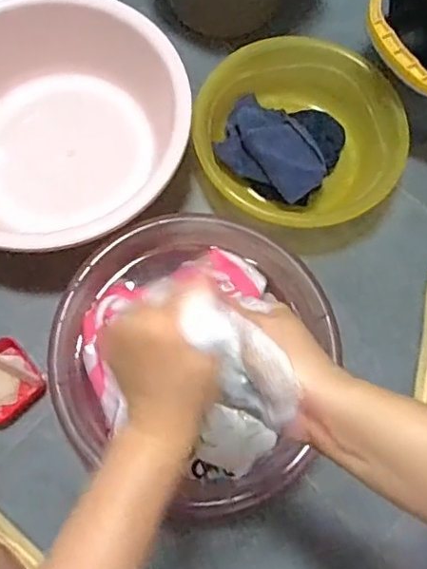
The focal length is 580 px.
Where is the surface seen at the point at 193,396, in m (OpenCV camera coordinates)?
(-0.013, 0.066, 0.370)

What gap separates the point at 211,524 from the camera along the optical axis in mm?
783

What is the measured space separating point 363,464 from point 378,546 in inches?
17.88

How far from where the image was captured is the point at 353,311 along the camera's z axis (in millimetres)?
803

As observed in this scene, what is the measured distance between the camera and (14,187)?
887 mm

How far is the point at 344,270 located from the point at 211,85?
12.59 inches

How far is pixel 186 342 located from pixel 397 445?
0.131 metres

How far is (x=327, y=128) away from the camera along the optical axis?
0.865m

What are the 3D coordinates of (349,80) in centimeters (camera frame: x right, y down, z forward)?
(19.9, -30.4, 83.8)

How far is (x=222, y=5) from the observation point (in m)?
0.898

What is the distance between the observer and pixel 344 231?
32.78 inches

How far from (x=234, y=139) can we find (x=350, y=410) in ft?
1.866

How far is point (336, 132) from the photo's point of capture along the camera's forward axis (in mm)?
868

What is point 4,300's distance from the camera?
2.735 ft

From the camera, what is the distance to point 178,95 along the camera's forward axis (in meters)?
0.754

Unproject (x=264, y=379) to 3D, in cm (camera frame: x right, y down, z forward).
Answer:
(3.0, 5.6, 37.1)
